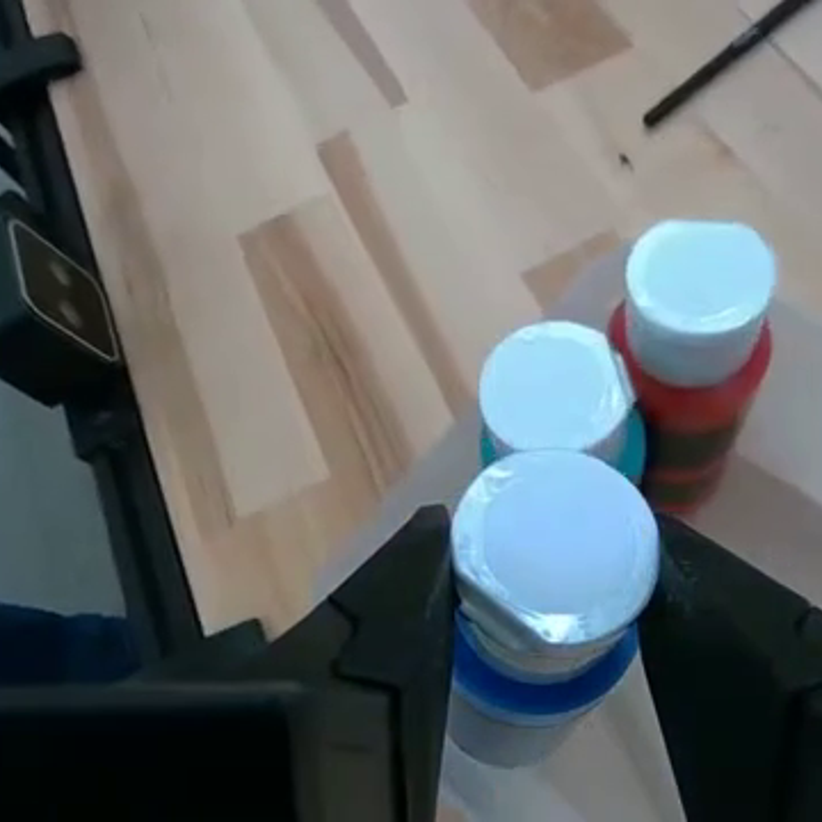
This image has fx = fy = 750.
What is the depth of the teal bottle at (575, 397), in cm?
13.1
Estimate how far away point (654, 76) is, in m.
0.291
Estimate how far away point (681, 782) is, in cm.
8.5
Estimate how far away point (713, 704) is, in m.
0.075
